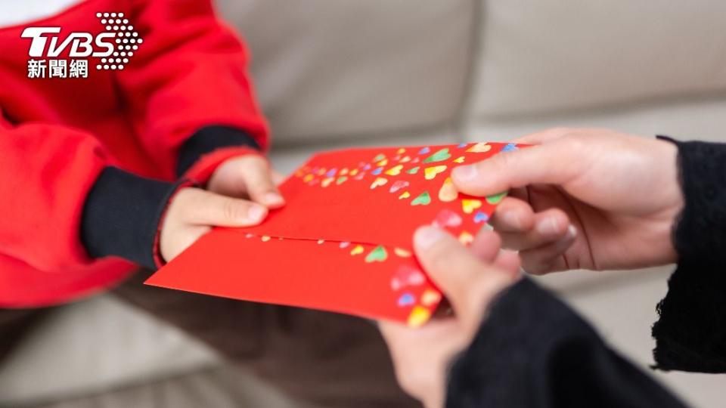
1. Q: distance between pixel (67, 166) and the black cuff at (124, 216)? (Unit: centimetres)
4.3
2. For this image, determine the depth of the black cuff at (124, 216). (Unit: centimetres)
44.6
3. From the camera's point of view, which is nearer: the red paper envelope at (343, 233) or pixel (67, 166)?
red paper envelope at (343, 233)
